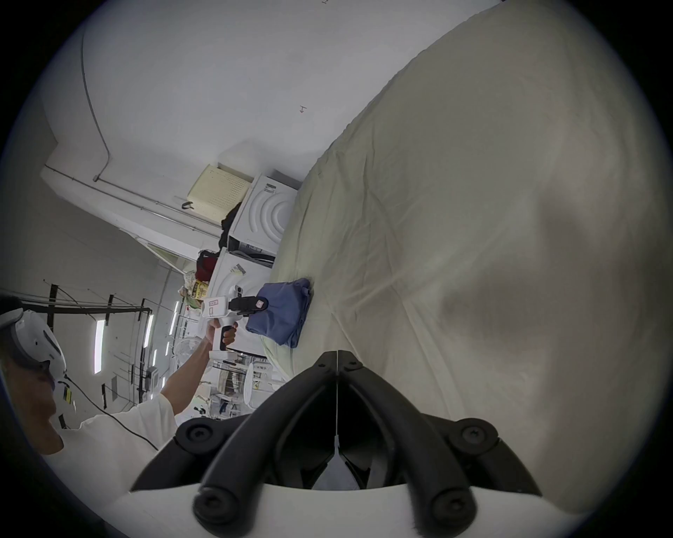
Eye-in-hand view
camera range to point <371, 189>: 1.2 feet.
deeper object, point <191, 243> vs point <169, 271>: Point <169, 271>.
distance from camera to point <224, 352>: 1.6 feet.
point <314, 154> camera depth: 4.0 feet.
point <190, 254> distance from lens: 6.6 feet.
